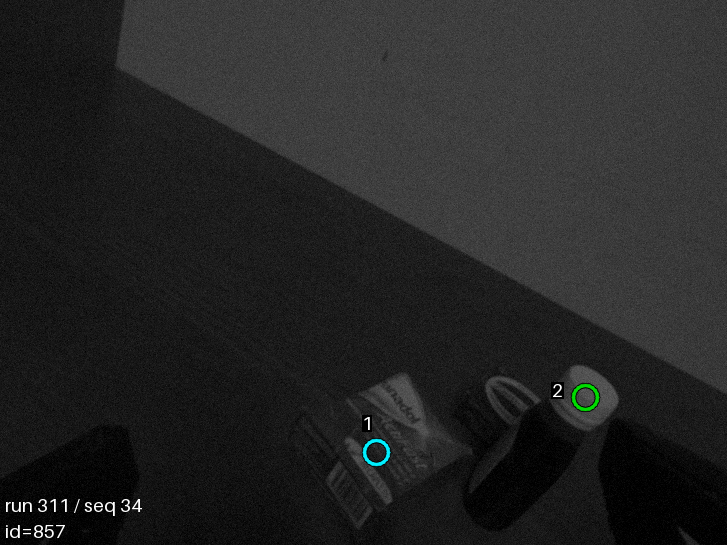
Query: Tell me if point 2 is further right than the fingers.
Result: Yes.
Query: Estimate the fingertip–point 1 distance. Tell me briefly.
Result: Point 1 sits 183 millimetres from the gripper's fingertips.
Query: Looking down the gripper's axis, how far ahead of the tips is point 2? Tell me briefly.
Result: Measured along the approach axis, the fingertips are short of point 2 by 132 millimetres.
